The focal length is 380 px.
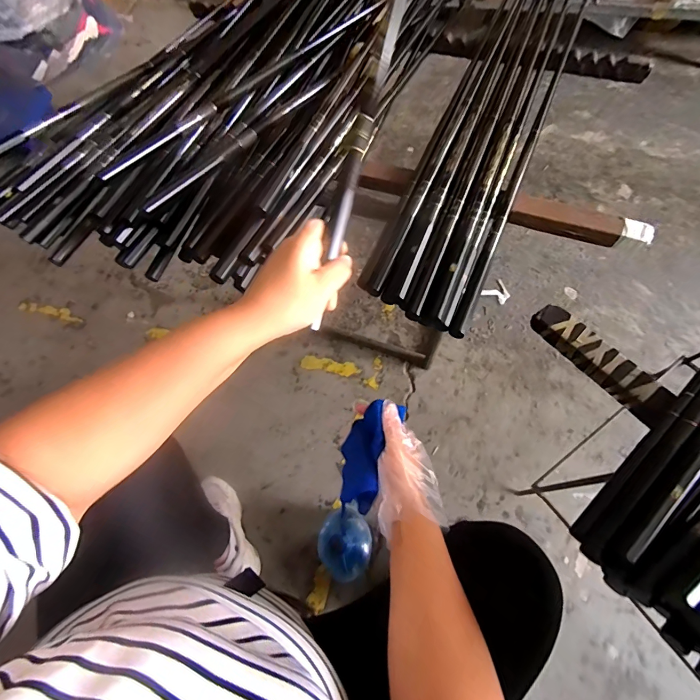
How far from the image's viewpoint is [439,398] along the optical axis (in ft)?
3.122

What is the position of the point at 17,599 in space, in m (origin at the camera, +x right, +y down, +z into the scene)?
(-0.210, 0.157, 0.239)

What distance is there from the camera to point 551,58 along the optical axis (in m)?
0.668

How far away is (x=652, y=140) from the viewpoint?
4.119 feet

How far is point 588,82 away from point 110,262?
179.9 centimetres

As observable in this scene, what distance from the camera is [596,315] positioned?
1003 millimetres

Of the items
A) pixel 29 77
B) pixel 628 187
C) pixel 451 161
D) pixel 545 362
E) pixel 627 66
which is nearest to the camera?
pixel 451 161

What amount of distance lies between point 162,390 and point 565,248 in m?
1.163

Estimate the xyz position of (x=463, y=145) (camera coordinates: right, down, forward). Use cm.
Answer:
(16.9, -30.4, 56.4)

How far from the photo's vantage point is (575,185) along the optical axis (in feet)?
3.979

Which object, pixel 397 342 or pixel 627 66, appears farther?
pixel 397 342

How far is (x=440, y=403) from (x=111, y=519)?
706 millimetres

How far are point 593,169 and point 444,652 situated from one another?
143.3 cm

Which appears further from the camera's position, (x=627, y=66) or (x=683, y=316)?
(x=683, y=316)

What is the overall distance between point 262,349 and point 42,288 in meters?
0.849

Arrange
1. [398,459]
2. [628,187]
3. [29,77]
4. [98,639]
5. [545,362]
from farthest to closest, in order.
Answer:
[29,77], [628,187], [545,362], [398,459], [98,639]

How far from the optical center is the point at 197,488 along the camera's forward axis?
0.678m

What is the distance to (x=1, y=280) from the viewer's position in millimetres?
1295

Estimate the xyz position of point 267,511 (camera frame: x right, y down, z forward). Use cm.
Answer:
(-18.7, 36.5, 85.4)

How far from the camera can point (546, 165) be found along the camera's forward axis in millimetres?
1247

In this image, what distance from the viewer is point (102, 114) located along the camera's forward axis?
0.637 m

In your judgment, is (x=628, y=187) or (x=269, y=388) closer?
(x=269, y=388)

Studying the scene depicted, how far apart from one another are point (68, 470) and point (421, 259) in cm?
40.6
